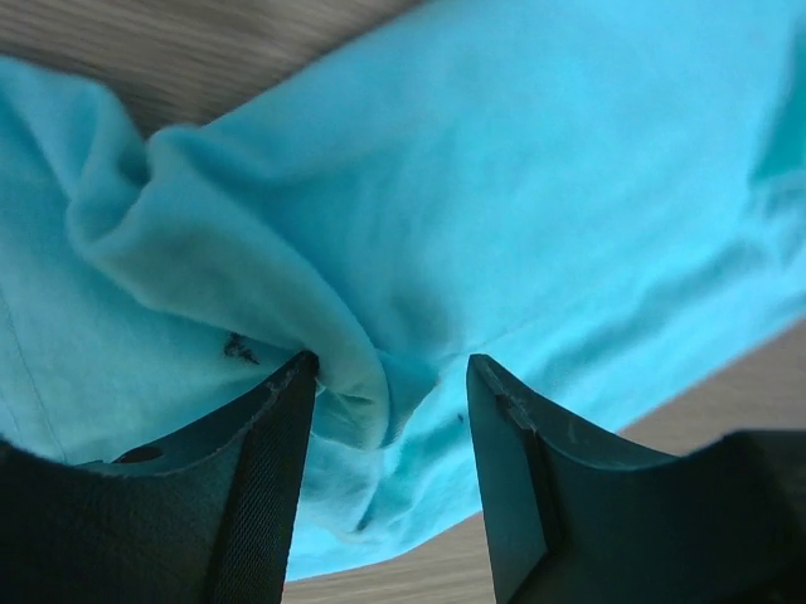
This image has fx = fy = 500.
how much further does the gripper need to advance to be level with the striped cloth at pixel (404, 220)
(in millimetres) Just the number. Not visible
